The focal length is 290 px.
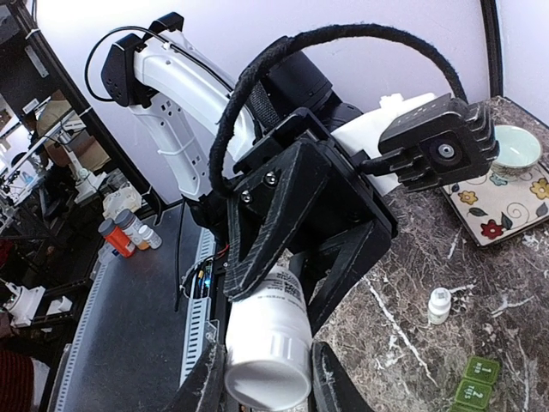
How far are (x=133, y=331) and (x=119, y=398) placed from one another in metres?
0.15

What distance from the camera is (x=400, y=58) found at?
575 mm

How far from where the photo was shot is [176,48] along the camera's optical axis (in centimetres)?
28.5

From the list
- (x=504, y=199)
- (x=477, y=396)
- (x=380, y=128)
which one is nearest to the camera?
(x=380, y=128)

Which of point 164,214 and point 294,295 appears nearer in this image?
point 294,295

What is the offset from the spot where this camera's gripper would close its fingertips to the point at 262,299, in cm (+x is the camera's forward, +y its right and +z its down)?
(1.4, -0.2, -1.7)

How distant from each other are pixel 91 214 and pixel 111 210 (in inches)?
113.27

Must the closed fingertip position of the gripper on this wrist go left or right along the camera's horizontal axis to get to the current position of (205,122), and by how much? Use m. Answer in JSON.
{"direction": "left", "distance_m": 0.065}

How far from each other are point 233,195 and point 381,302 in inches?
12.07

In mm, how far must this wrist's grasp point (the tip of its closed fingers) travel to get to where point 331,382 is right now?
31

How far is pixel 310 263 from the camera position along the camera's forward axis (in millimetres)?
177

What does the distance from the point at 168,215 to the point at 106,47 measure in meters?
0.47

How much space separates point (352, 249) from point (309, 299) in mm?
36

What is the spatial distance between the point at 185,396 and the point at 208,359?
19 mm

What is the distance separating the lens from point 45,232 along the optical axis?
275.1 cm

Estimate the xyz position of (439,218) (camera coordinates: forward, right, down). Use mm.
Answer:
(427, 285, 19)

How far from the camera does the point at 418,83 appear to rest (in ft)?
2.00

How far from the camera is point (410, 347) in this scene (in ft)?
1.03

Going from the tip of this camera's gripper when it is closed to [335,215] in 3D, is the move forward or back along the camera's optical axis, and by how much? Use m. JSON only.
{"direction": "forward", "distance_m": 0.072}

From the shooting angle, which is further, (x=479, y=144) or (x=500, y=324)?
(x=500, y=324)

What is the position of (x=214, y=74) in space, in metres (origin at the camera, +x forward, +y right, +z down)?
(0.292, -0.055, -0.143)

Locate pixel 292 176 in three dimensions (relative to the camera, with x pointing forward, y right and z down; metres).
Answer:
(0.134, 0.012, -0.014)

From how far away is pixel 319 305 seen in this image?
0.13m

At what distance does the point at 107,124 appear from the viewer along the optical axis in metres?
0.66

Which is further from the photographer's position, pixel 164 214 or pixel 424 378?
pixel 164 214

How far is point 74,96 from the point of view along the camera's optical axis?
1.904ft

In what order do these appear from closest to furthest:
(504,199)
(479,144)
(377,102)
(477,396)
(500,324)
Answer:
1. (479,144)
2. (477,396)
3. (500,324)
4. (504,199)
5. (377,102)
